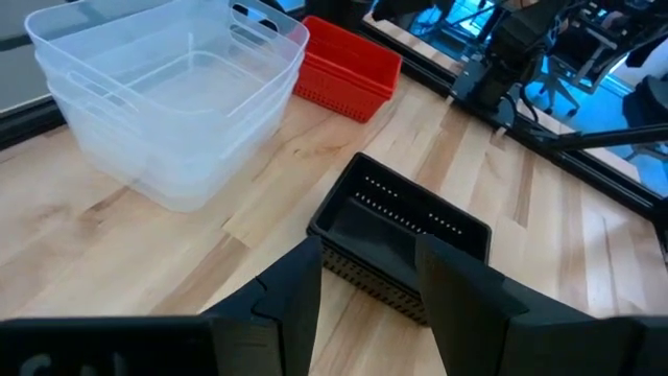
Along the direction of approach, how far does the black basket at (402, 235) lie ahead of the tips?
The approach-axis offset between the TCP and the black basket at (402, 235) is 23.7 cm.
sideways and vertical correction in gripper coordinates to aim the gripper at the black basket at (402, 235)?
Aligning the claw with the black basket at (402, 235) in the gripper's frame takes 6.0 cm right and 11.7 cm down.
